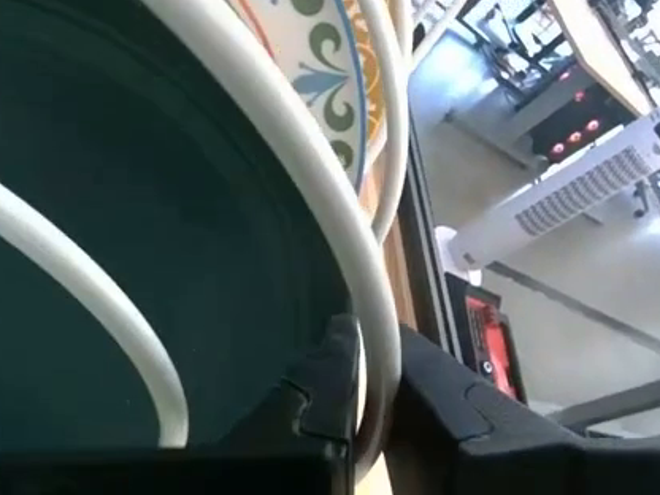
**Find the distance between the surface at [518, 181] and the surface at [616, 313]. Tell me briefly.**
Straight line: 0.90m.

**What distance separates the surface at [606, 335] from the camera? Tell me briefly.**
About 2.61m from the camera.

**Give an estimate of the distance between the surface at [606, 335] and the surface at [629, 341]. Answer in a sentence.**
The distance is about 0.23m.

